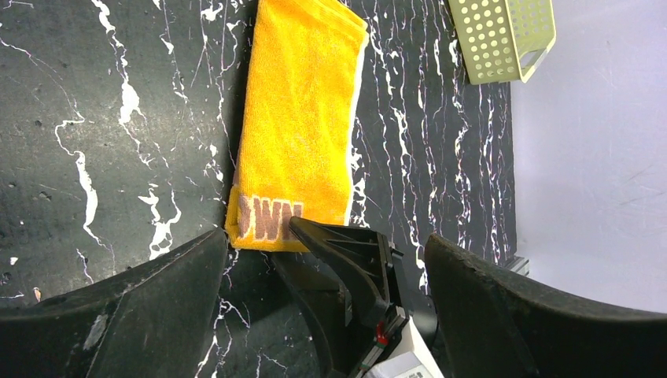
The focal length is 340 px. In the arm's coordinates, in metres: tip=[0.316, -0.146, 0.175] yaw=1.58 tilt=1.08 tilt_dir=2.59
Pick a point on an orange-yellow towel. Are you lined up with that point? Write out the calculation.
Orange-yellow towel: pixel (292, 180)
Spot straight below the gripper: (182, 212)
Offset right in the picture ~ 0.093 m
Offset up in the picture ~ 0.024 m
Picture right, in the arm's axes = (cos(yaw), sin(yaw)) = (cos(1.58), sin(1.58)) = (-0.009, 1.000)
Picture up, in the arm's axes = (-sin(yaw), cos(yaw)) = (-1.000, -0.009)
Move = offset right * picture right + offset up * picture up = 0.093 * (-0.009, 1.000) + 0.024 * (-1.000, -0.009) = (-0.025, 0.093) m
Goal = tip + move = (0.316, -0.146) + (-0.025, 0.093) = (0.291, -0.053) m
Length of the move = sqrt((-0.025)**2 + 0.093**2) = 0.096 m
Lined up (within 0.02 m)? 0.096 >= 0.02, so no
